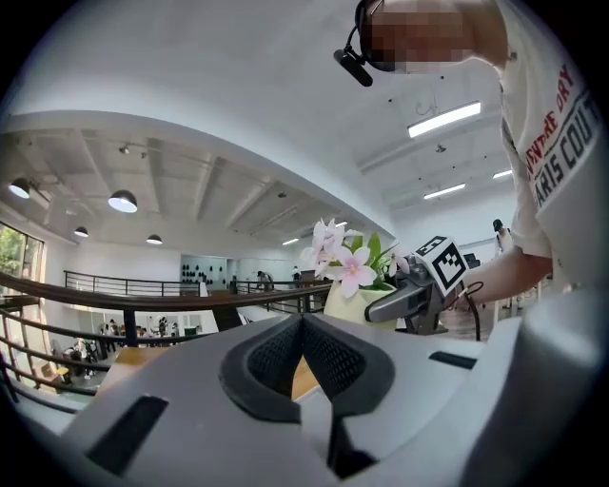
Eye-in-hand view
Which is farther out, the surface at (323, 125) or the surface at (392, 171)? surface at (392, 171)
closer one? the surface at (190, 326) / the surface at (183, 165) surface at (183, 165)
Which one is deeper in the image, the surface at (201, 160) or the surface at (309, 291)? surface at (201, 160)
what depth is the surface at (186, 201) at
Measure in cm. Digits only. 397
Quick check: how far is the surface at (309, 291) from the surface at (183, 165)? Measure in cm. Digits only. 400
